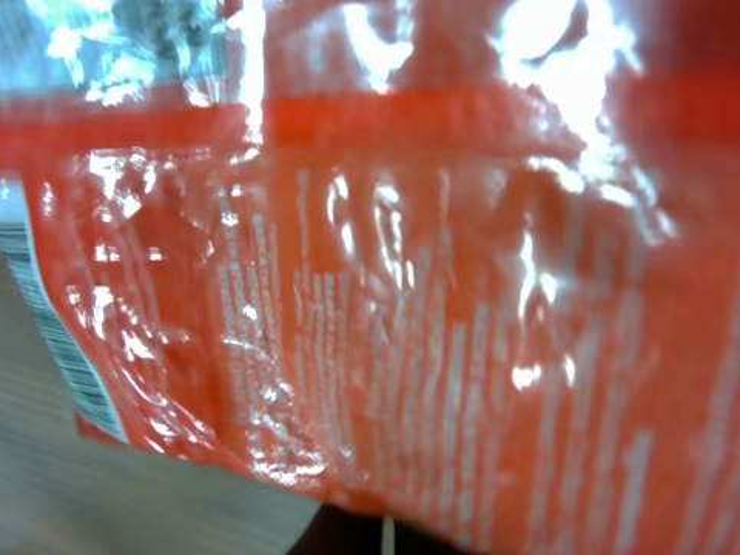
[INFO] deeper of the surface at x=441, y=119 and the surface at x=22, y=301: the surface at x=22, y=301
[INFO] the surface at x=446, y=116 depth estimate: 7.3 cm
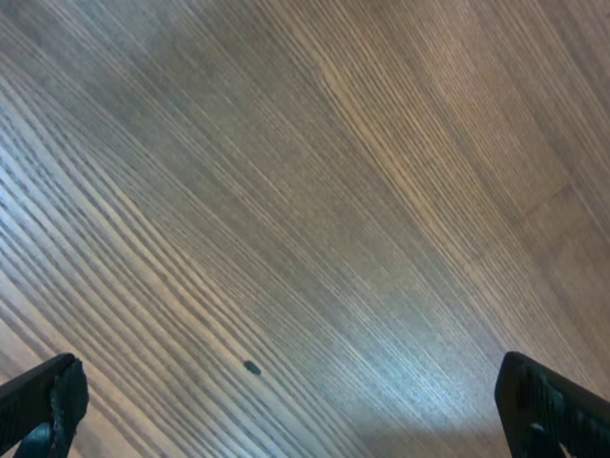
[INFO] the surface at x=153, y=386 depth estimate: 25.0 cm
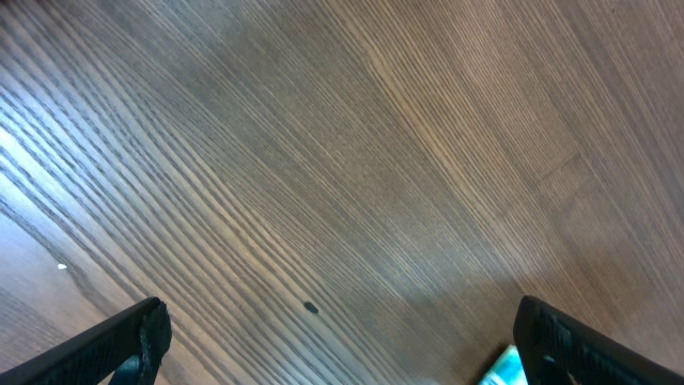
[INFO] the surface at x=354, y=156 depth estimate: 24.3 cm
